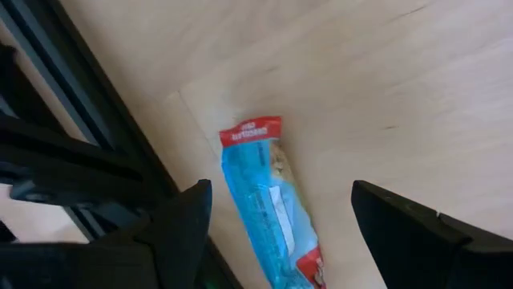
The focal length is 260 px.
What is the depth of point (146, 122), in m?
0.159
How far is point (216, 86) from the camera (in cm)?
14.1
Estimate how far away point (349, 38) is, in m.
0.119
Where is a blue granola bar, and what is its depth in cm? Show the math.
Pixel: (268, 204)
Edge pixels: (241, 218), (300, 200)
Size in the image = √((300 − 241)² + (218 − 200)²) = 62 px
Actual size ≈ 3.2 cm
Distance = focal length × actual size ÷ size in the image = 260 × 3.2 ÷ 62 = 13.4 cm
